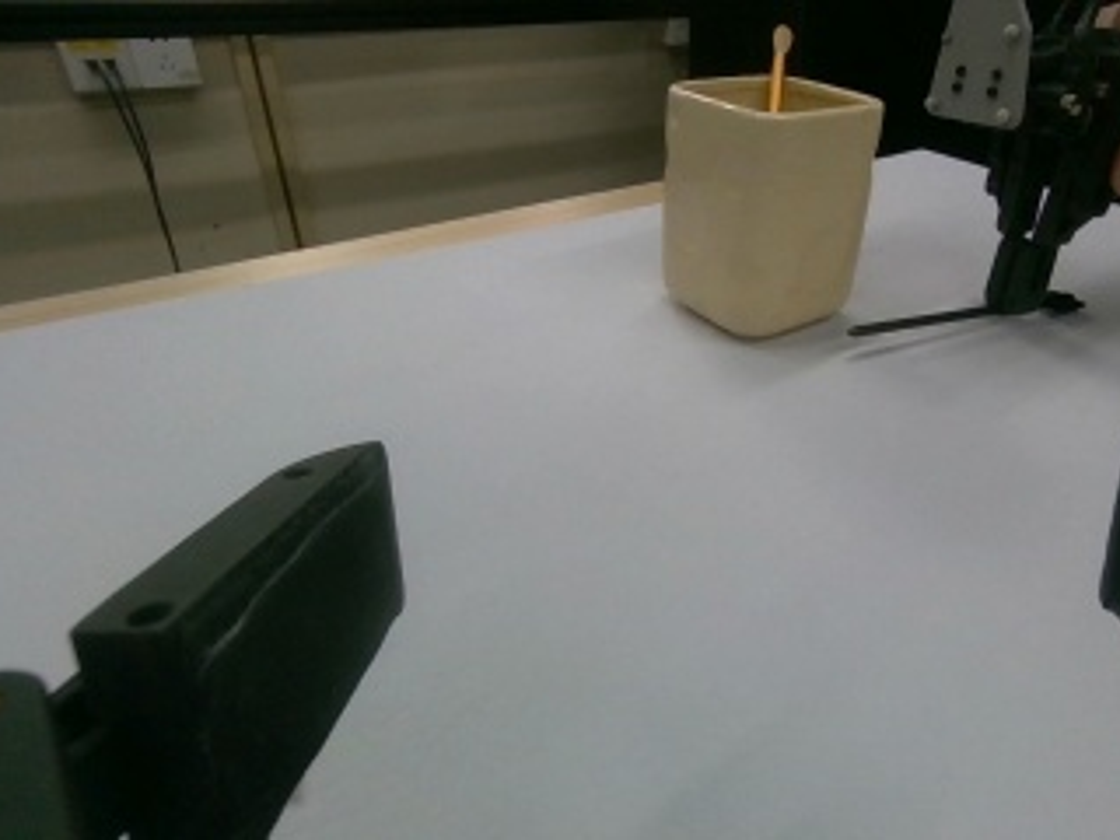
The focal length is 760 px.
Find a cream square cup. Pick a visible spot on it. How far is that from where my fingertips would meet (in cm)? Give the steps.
Where the fingertips would meet: pixel (745, 464), depth ~ 11.2 cm
Cream square cup: pixel (764, 169), depth ~ 32.7 cm
Forward = object depth - fingertip depth = 32.7 - 11.2 = 21.5 cm
Right of the fingertips ~ 2.9 cm
Down from the fingertips ~ -11.5 cm
Distance = sqrt(forward**2 + right**2 + down**2) = sqrt(21.5**2 + 2.9**2 + (-11.5)**2) = 24.6 cm
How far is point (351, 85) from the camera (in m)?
1.38
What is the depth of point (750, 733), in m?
0.20
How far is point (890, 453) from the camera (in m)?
0.31
